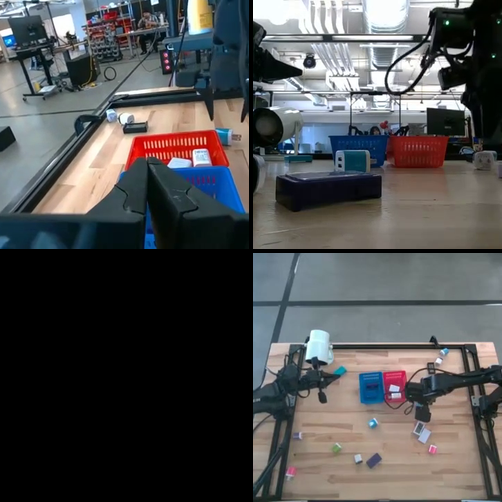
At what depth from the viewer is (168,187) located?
0.240ft

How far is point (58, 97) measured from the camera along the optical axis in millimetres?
3875

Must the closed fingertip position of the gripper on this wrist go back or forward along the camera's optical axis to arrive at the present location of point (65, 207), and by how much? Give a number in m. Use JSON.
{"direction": "forward", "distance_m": 0.268}

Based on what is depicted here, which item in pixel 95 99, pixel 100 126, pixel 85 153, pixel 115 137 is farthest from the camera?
pixel 95 99

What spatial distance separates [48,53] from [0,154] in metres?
2.137

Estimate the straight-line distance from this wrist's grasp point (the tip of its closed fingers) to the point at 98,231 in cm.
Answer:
7.6

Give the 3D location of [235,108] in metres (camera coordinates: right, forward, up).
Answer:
(0.293, 0.588, 0.041)

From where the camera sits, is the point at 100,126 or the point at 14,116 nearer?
the point at 100,126

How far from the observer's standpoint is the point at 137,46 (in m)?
4.891

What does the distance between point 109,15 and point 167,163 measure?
4.602 meters

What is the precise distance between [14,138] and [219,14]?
277.5 centimetres

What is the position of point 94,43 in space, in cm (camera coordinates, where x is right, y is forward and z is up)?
(-62.0, 462.0, 165.8)

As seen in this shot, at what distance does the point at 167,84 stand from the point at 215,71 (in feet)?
9.645

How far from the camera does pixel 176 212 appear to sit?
62 millimetres

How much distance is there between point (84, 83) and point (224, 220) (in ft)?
13.580

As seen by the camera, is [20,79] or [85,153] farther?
[20,79]

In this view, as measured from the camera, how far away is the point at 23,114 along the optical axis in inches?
136.04

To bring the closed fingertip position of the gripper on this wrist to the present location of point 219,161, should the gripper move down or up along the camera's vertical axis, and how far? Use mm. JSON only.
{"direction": "down", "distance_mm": 37}

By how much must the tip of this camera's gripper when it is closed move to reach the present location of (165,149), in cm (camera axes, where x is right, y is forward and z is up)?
(6.6, 31.6, -2.7)

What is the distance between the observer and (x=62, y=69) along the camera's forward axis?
4371 millimetres

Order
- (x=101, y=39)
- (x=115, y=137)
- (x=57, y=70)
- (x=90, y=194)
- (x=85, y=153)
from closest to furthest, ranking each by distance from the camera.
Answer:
(x=90, y=194) → (x=85, y=153) → (x=115, y=137) → (x=57, y=70) → (x=101, y=39)

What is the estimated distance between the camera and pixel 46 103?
3.670 m

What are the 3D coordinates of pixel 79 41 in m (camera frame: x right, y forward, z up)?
(-0.889, 4.470, 1.646)

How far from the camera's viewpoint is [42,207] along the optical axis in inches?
15.33

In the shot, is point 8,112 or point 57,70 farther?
point 57,70

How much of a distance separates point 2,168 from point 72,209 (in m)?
2.078

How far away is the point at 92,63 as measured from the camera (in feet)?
13.152
